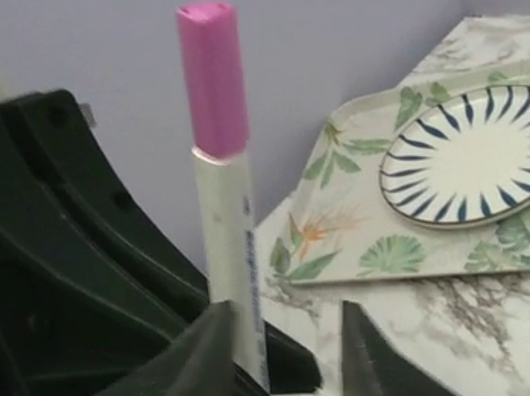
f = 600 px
To center on the pink-magenta cap near [207, 23], the arm must translate left.
